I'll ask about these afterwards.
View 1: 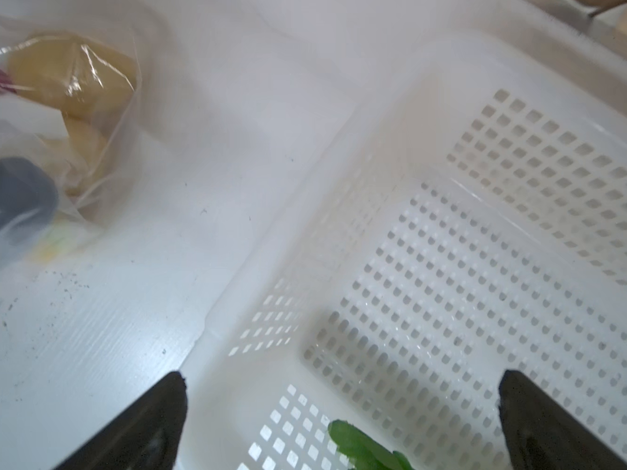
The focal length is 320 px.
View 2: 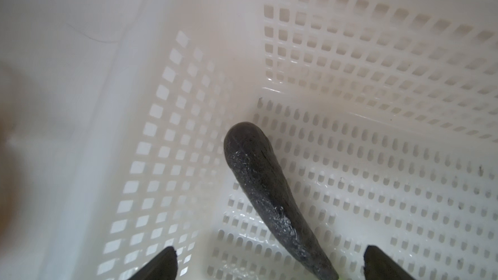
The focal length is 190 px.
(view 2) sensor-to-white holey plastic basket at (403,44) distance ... 4.5 inches
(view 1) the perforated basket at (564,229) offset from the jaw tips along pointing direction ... 5.4 inches
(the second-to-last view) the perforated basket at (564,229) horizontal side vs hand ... Right
